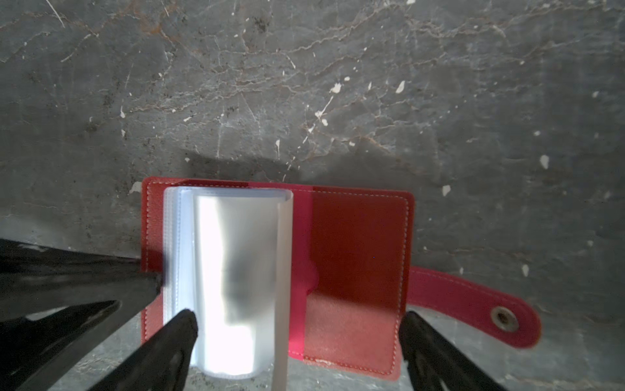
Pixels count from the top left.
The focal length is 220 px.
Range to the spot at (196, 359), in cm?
11.9
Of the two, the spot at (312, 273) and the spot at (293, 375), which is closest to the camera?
spot at (312, 273)
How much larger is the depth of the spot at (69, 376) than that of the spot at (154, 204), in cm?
5.8
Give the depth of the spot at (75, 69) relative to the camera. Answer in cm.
16.6
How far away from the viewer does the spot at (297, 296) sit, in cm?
12.5
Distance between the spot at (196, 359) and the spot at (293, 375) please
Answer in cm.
6.7
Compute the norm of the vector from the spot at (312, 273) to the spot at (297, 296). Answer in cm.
1.6
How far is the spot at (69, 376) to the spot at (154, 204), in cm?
18.4
